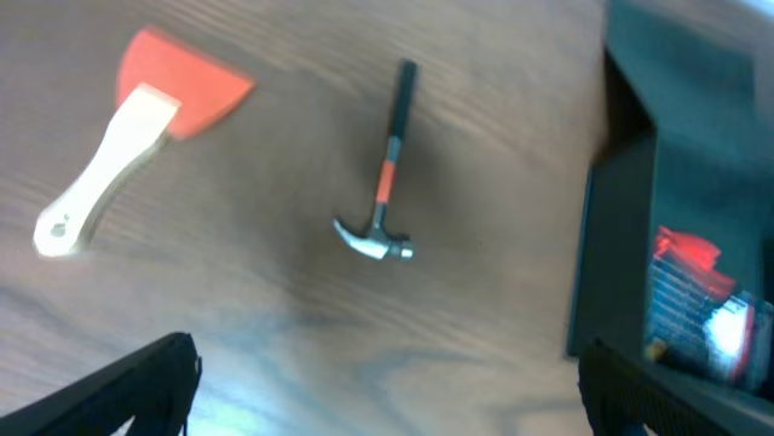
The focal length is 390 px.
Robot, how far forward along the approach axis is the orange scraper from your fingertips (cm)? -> 24.4 centimeters
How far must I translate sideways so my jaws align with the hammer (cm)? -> 0.7 centimeters left
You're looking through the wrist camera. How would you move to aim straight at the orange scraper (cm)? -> 16.2 centimeters left and 2.8 centimeters up
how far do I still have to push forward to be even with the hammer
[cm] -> 19.0 centimeters
